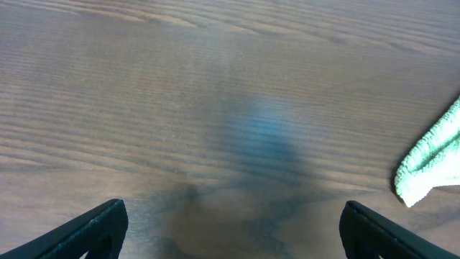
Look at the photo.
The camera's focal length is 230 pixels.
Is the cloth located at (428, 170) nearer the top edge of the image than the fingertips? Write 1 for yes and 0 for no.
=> 1
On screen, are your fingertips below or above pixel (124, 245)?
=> above
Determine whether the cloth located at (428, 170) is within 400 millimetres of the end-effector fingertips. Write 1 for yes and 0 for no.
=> 1
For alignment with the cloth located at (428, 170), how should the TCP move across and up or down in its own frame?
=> right: 177 millimetres, down: 51 millimetres
